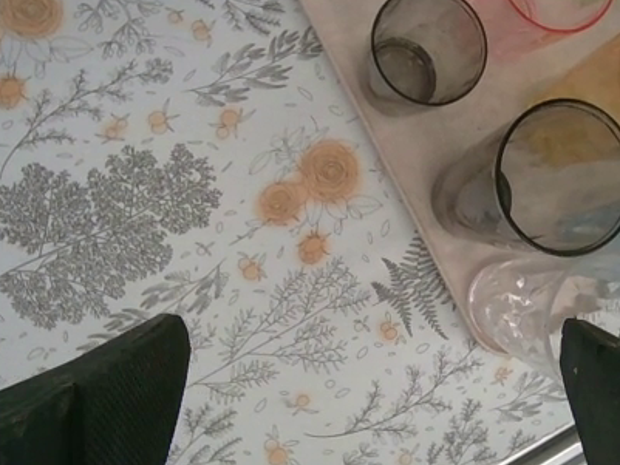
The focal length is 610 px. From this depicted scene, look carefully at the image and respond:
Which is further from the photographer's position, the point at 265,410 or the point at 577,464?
the point at 577,464

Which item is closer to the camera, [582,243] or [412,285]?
[582,243]

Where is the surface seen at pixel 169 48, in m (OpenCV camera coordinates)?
(-0.094, -0.124, 0.424)

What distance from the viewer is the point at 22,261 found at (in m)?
0.41

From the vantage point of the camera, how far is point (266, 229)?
1.404 ft

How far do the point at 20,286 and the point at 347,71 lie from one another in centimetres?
26.2

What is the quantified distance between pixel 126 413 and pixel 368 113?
35.1cm

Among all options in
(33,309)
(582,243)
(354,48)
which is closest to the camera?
(582,243)

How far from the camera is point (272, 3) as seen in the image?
43.3 cm

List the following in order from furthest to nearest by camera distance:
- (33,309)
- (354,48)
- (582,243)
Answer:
1. (354,48)
2. (33,309)
3. (582,243)

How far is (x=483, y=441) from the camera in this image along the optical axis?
44.4cm

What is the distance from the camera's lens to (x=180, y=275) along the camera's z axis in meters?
0.42

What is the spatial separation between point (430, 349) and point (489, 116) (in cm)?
18.0

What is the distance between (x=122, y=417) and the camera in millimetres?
113

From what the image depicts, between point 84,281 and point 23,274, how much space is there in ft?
0.12

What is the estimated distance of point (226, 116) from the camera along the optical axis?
16.81 inches

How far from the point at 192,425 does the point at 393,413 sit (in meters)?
0.14

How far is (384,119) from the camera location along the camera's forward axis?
437 mm

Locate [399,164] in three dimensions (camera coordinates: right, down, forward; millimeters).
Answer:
(66, -49, 437)

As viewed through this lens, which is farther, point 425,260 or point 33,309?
point 425,260

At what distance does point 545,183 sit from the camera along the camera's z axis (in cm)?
40.3

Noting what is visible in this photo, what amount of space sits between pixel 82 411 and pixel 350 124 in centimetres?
36.1

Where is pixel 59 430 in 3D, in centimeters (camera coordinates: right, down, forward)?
(-3.7, 2.9, 9.1)
